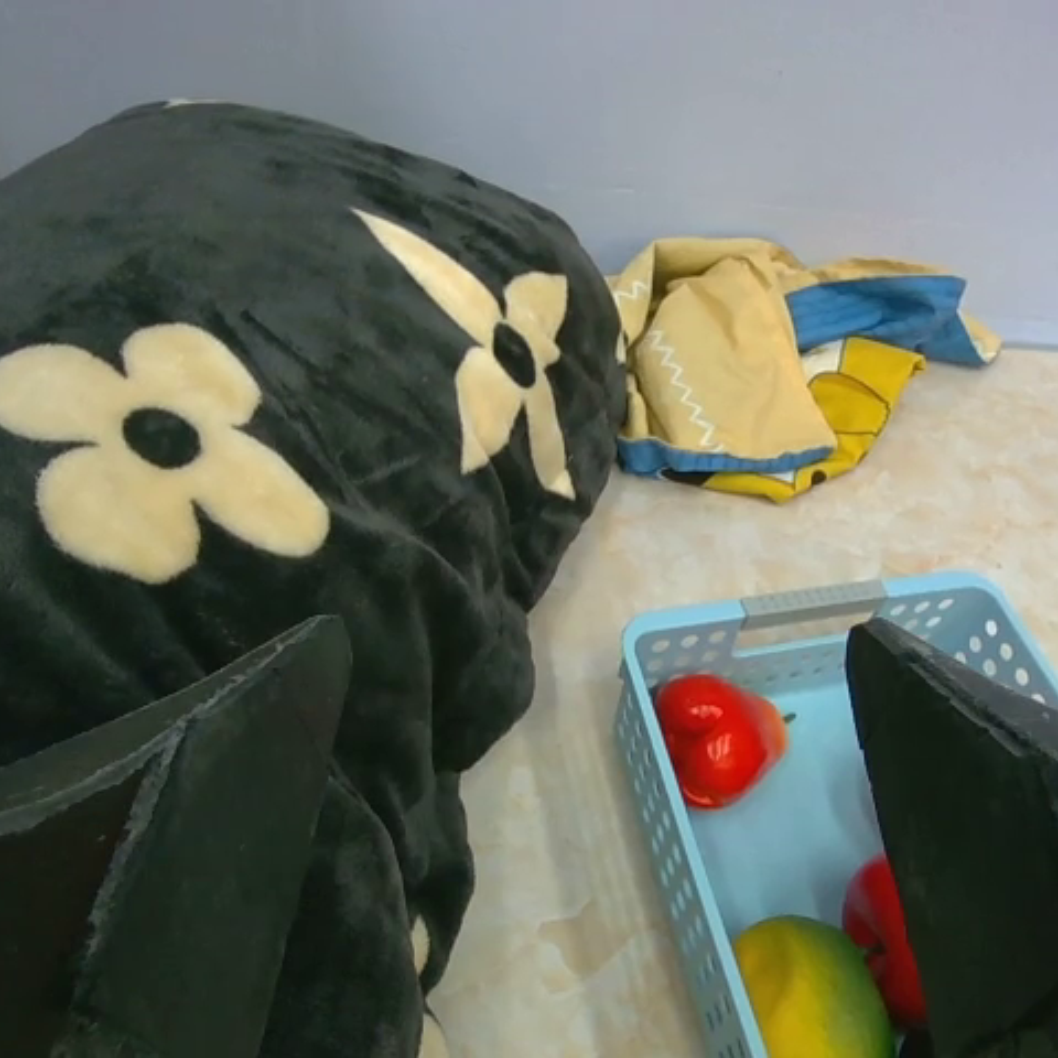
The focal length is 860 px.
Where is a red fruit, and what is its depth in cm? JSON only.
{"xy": [726, 732], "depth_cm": 40.3}
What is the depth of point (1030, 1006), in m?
0.086
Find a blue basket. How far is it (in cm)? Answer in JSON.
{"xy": [781, 854], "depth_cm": 42.4}
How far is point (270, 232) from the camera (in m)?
0.358
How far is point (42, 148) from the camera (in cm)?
58.3
